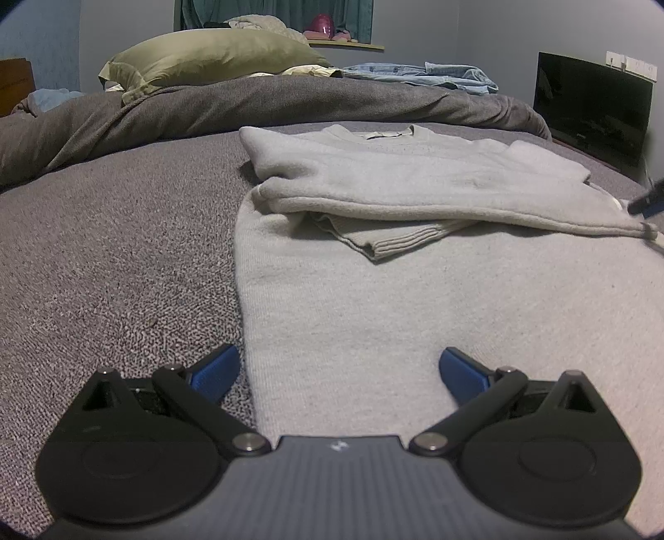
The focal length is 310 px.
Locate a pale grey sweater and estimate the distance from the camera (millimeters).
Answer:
(415, 179), 272 millimeters

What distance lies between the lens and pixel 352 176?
0.844ft

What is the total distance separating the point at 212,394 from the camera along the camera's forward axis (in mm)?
107

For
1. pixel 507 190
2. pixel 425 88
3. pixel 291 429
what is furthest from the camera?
pixel 425 88

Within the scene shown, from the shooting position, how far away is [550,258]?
0.694 feet

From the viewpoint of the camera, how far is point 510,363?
0.136 meters

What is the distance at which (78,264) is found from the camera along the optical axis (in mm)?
204

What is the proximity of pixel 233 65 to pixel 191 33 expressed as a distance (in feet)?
0.743

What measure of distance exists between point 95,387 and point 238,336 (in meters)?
0.092

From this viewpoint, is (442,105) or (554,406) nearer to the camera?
(554,406)

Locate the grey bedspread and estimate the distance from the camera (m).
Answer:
(104, 249), 0.224 m

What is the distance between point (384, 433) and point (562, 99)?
213.4 cm

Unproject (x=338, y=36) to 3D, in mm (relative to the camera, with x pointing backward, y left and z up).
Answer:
(-2208, 12, 2243)

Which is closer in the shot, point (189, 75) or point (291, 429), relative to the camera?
point (291, 429)

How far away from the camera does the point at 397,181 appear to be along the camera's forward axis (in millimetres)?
264

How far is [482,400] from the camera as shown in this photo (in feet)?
0.252

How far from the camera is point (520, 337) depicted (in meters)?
0.151

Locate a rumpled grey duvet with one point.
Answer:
[249,104]

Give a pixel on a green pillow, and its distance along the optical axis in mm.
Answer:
(208, 58), 658 mm

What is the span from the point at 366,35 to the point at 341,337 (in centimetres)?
297.3

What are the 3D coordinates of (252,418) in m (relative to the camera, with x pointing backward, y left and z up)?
(-0.119, 0.037, -0.060)
